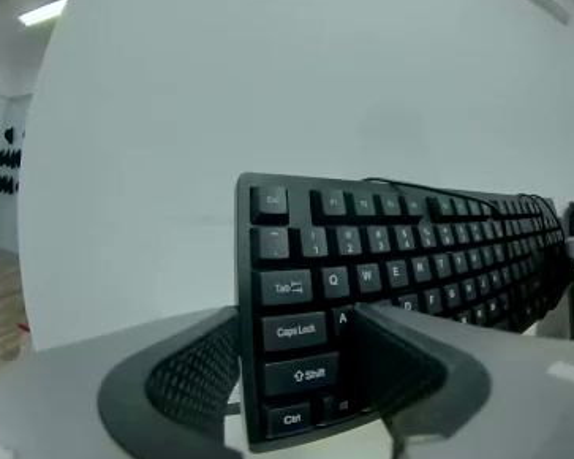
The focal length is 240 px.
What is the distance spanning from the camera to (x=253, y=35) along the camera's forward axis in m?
0.502

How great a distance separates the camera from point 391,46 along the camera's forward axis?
51.2 cm

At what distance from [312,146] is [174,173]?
0.346m

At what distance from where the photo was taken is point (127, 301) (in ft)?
1.929

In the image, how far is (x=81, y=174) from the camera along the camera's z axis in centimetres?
54.4

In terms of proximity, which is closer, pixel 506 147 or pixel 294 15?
pixel 294 15

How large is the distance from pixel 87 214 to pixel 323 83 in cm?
72.7

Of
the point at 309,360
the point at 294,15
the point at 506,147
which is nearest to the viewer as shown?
the point at 309,360

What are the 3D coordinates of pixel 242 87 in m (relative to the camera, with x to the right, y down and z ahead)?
(-0.115, -0.349, 0.524)

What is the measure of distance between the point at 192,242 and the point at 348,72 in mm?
593

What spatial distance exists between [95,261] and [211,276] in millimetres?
342

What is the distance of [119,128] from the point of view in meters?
0.531

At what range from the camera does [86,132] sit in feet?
1.733

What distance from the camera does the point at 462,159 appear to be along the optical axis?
1.834 ft

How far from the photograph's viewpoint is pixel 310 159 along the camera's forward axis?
551mm

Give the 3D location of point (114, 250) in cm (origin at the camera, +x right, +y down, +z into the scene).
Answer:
(-45.9, 6.9, 57.2)

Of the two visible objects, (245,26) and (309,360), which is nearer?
(309,360)

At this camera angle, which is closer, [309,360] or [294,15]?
[309,360]

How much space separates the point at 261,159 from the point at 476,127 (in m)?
0.644

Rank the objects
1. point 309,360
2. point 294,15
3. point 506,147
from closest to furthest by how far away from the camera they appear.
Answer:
point 309,360 < point 294,15 < point 506,147

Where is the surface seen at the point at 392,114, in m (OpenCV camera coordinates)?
(0.277, -0.295, 0.539)

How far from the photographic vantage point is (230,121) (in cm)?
53.5

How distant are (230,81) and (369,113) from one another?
0.366 m
